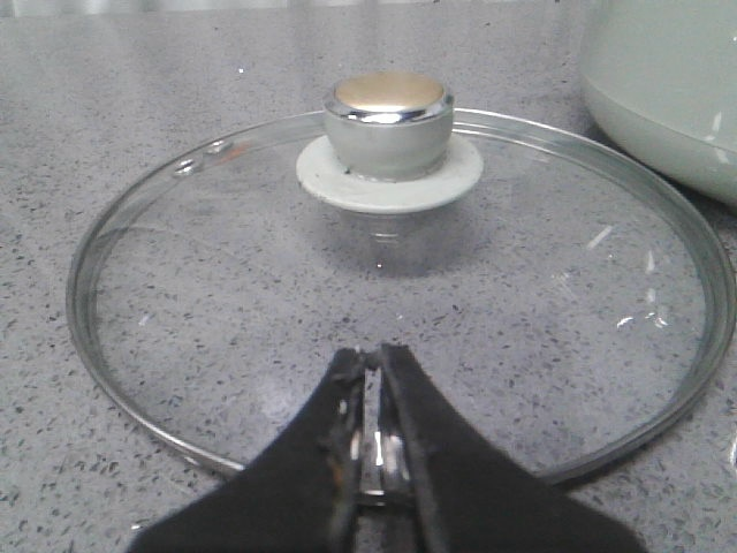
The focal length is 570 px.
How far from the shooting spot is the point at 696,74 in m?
0.214

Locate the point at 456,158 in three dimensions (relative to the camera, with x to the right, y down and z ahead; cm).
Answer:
(3.4, -3.7, 22.1)

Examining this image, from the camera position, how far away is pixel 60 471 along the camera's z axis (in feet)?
0.501

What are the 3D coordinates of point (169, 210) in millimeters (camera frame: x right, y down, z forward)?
(-92, -20, 263)

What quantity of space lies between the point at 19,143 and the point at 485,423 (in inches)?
12.15

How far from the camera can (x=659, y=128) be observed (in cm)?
23.5

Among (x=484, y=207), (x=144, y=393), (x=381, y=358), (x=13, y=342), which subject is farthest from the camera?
(x=484, y=207)

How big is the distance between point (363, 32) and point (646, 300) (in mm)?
390

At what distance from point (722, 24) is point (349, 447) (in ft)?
0.681

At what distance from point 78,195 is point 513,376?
22.2 centimetres

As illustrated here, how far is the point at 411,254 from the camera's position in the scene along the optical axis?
0.229 metres

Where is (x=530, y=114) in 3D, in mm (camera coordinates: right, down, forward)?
(98, -84, 346)

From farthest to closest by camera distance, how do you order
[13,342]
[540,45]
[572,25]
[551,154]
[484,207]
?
[572,25], [540,45], [551,154], [484,207], [13,342]

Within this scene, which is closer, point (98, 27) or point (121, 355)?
point (121, 355)

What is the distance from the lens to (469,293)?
0.682 ft

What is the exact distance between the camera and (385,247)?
234 millimetres

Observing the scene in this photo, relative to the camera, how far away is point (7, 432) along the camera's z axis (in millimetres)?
163

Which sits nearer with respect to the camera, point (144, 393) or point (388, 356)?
point (388, 356)

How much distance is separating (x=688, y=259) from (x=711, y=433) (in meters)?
0.084

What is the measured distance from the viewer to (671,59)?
0.222m

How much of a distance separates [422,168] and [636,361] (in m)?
0.095

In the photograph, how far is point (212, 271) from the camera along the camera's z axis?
22.3cm

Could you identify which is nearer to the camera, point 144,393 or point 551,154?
point 144,393
